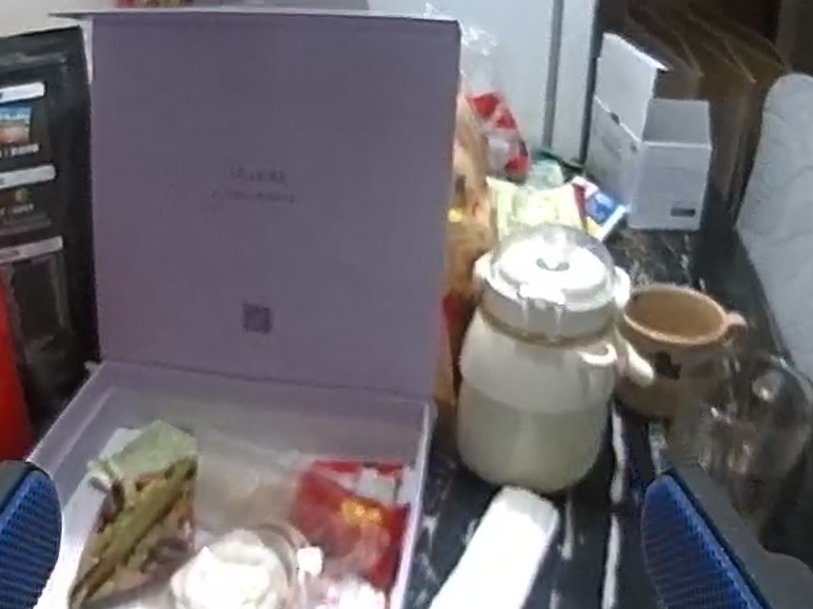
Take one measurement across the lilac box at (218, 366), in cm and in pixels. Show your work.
True size: about 21.7 cm
Edges: (102, 351), (430, 394)
Apparent size = sqrt((430 - 102)^2 + (394 - 351)^2) = 331 px
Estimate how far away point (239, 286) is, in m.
0.49
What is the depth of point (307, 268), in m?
0.48
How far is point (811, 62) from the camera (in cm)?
316.5
